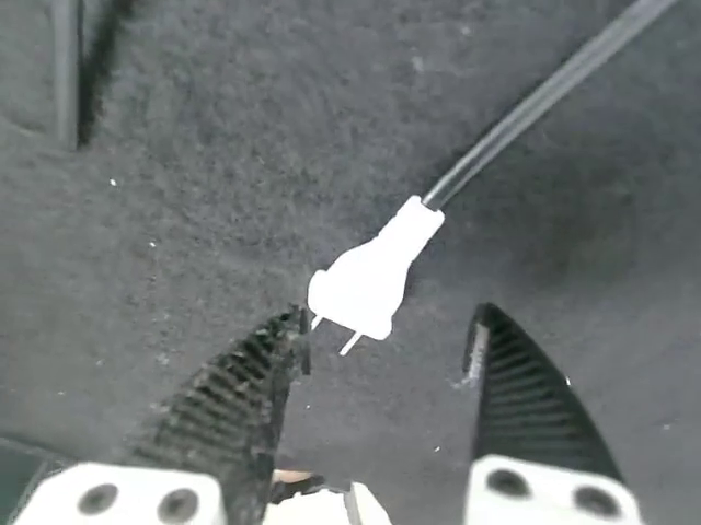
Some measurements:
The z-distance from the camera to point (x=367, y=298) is 13.1 centimetres.
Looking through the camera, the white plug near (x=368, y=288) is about 12.9 centimetres away.
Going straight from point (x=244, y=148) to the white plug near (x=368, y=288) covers 4.7 centimetres.
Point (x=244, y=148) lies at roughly 11.4 centimetres from the camera.
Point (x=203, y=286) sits 14.4 centimetres from the camera.
